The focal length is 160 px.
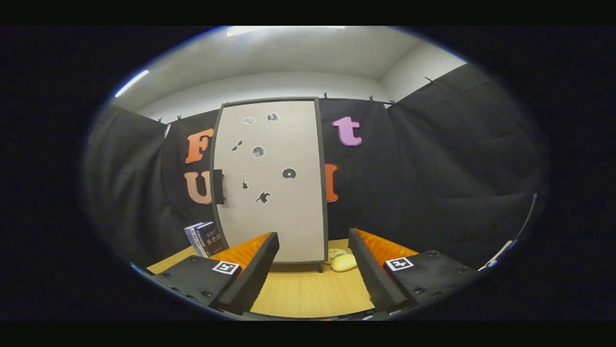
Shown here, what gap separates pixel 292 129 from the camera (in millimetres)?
526

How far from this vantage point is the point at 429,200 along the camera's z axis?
2.862 feet

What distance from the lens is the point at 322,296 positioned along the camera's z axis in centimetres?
43.9

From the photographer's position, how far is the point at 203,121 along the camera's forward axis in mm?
1044

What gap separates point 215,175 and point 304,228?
1.206 feet

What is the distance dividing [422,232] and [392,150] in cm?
75.8

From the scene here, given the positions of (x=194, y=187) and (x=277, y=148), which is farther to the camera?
(x=194, y=187)

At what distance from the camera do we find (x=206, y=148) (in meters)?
1.010

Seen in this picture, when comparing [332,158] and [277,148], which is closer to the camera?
[277,148]

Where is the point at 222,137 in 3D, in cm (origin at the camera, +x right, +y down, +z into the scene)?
(-32.4, -17.8, 49.1)

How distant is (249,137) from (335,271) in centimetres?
75.7

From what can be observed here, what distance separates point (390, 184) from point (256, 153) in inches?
37.92

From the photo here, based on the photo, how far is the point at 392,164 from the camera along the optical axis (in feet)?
3.508

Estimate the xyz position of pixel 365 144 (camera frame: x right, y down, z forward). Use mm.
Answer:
(395, -292, 1078)

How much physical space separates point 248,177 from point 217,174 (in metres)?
0.110

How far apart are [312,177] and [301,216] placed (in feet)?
0.494

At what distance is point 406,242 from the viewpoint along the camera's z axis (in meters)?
0.993

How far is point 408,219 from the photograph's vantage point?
3.309ft

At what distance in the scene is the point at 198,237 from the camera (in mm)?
589

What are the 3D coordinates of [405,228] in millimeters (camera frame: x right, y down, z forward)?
(736, 432, 1015)
